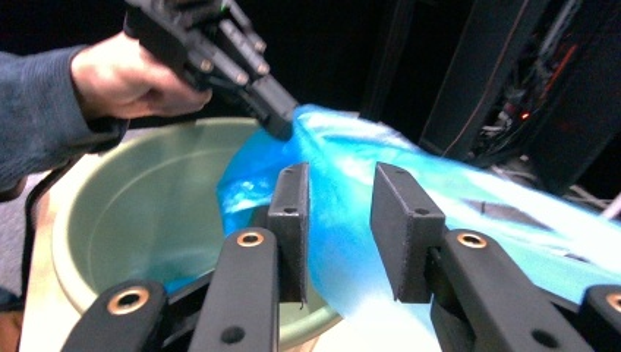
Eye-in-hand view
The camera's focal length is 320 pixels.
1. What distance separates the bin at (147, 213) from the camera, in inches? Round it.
11
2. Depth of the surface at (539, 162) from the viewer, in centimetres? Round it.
170
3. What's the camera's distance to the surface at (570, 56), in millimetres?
1593
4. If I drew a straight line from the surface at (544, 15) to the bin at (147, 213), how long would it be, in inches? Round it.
77
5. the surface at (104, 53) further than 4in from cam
yes
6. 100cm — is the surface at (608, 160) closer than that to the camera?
no
